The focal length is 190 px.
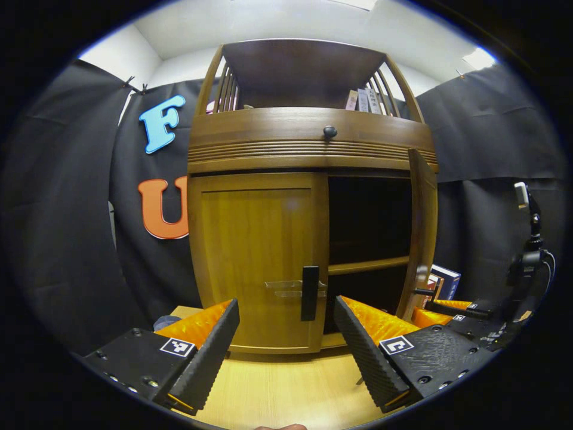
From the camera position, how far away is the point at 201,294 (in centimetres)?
33.8

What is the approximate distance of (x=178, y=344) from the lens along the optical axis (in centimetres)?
6.0

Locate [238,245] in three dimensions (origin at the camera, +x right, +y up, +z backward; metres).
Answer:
(-0.088, -0.063, -0.336)

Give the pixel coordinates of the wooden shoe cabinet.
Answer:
(310,143)

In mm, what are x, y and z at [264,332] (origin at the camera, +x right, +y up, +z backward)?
(-52, -303, -355)

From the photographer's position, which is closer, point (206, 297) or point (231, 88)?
point (206, 297)

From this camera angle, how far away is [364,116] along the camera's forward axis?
1.080 ft

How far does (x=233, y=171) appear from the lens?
326mm

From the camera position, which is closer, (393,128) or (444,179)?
(393,128)

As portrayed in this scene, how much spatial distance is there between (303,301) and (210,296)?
7.48 inches

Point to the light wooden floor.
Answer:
(280, 388)

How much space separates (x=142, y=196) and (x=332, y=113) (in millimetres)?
818

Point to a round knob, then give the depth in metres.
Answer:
(330,131), 0.313 metres

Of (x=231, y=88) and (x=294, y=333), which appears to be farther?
(x=231, y=88)

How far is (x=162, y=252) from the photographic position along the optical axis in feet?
2.34

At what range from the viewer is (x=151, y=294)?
70.4 cm

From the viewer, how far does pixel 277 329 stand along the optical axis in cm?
35.4

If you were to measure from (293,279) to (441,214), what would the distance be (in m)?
1.02

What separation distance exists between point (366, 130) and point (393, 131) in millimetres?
70

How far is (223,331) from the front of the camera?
9.7 centimetres
